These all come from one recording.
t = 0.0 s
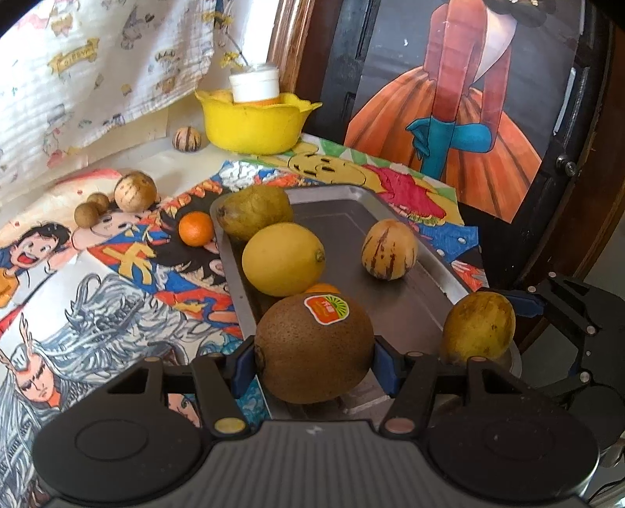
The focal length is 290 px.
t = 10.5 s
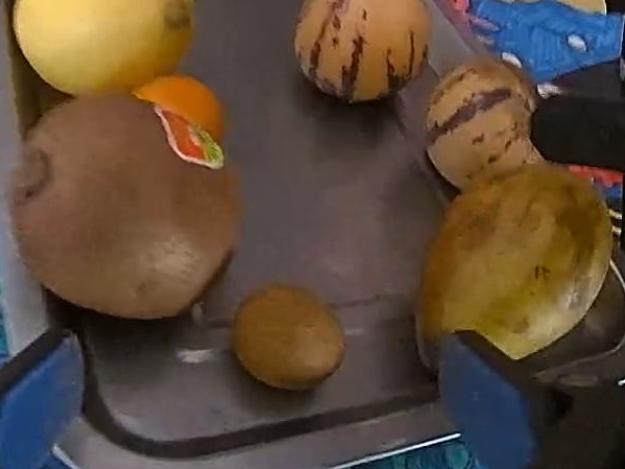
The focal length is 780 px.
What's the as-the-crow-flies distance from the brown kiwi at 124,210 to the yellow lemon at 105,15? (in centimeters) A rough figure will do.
8 centimeters

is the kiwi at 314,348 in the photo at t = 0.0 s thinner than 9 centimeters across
Yes

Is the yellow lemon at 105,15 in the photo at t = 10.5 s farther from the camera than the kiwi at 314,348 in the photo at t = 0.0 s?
Yes

